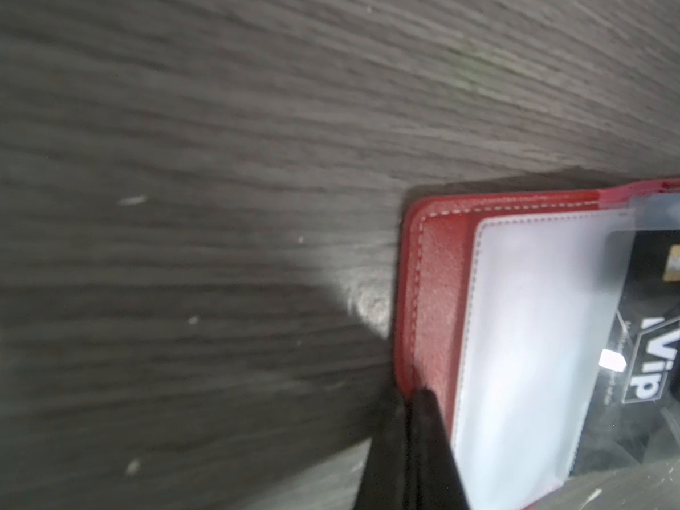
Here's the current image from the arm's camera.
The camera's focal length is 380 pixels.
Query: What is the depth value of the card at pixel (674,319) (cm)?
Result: 12
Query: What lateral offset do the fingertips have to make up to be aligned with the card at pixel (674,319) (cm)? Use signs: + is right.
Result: 9
